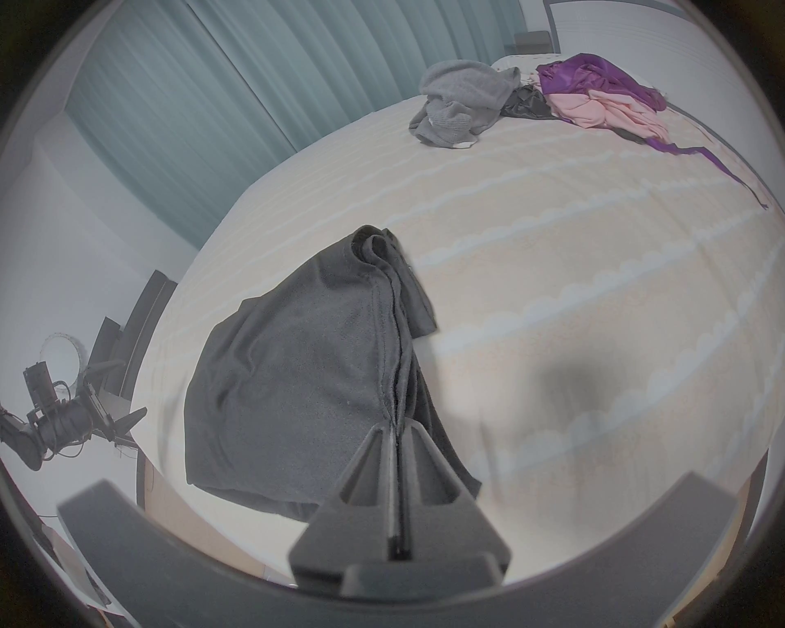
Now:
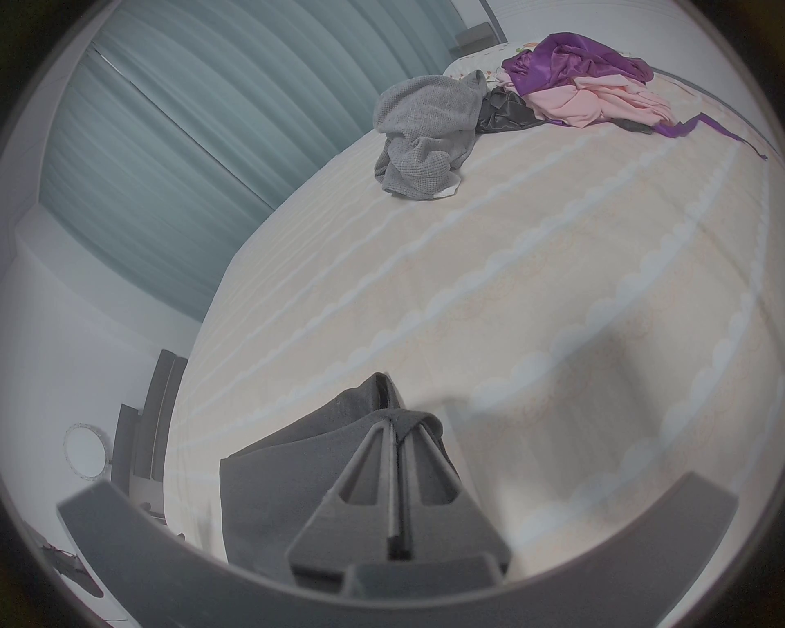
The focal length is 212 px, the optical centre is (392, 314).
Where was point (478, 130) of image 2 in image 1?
[502, 113]
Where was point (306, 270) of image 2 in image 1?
[333, 186]
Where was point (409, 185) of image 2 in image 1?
[437, 134]
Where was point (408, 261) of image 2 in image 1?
[424, 178]
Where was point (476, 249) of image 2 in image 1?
[475, 175]
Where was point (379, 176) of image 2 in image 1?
[413, 128]
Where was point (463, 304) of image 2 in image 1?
[458, 200]
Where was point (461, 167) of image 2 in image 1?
[480, 134]
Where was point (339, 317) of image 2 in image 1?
[361, 208]
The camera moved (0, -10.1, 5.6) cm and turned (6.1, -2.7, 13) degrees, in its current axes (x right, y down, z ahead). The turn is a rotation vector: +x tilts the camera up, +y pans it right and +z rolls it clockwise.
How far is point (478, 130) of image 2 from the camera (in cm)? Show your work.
In image 1: (502, 113)
Lens distortion: too large to triangulate
Depth ≈ 25.7 cm
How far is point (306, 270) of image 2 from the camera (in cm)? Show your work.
In image 1: (333, 186)
Lens distortion: too large to triangulate
Depth ≈ 32.1 cm
